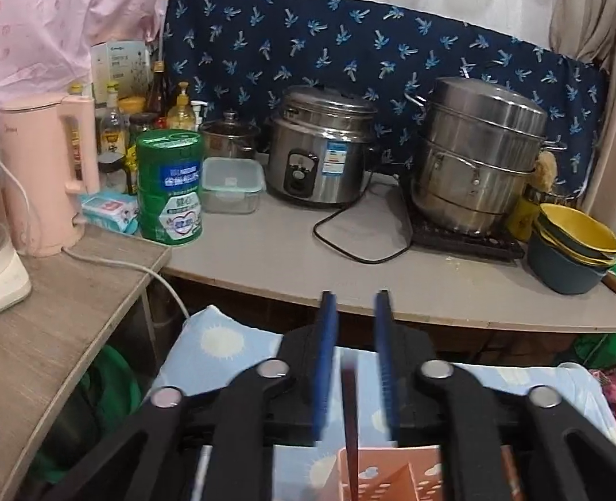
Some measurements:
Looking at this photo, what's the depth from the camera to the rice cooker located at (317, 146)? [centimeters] 73.5
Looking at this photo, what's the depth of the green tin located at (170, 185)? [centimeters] 55.2
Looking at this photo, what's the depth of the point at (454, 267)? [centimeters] 69.0
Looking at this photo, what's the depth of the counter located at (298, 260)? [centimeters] 64.3
